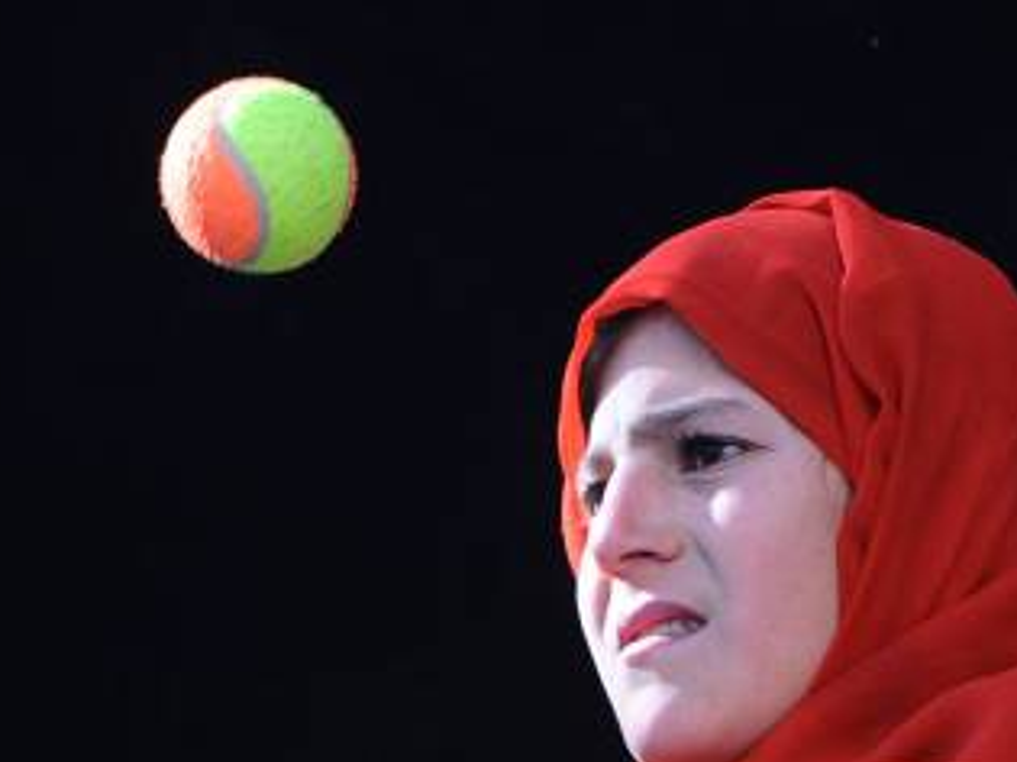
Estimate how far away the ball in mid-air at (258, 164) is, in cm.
291.3
